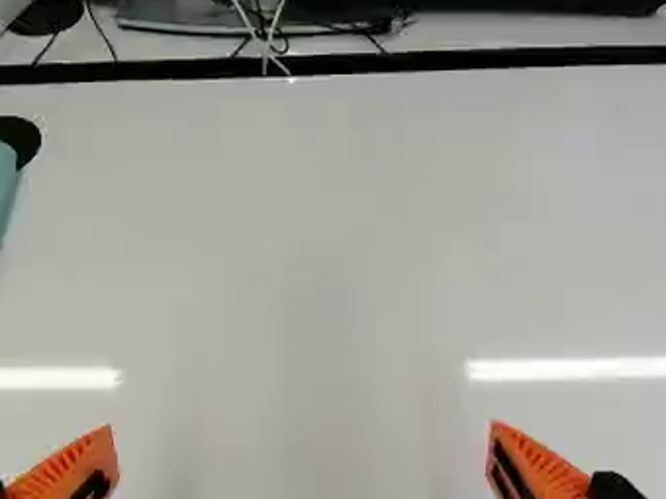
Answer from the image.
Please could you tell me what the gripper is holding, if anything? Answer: Nothing
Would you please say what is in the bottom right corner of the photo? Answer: An orange and black gripper finger
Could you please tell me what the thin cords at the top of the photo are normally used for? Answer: Carrying power or signals
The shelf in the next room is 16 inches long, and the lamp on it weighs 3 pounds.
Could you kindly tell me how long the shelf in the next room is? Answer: 16 inches
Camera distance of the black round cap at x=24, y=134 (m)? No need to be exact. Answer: It's about 0.45 meters away.
